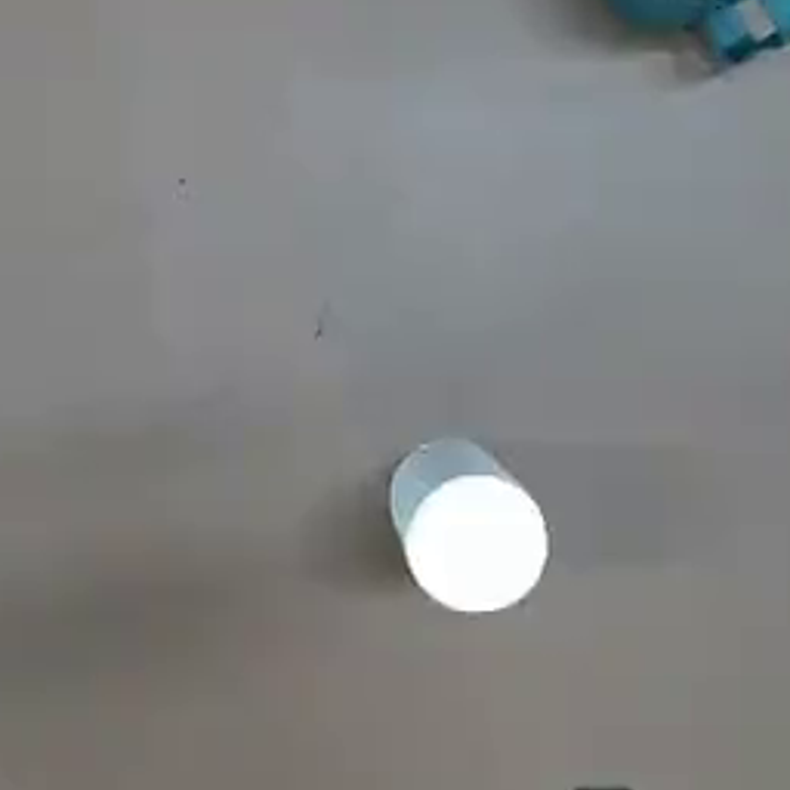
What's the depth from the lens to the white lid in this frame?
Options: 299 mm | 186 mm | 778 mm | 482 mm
482 mm
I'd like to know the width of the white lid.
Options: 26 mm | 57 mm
57 mm
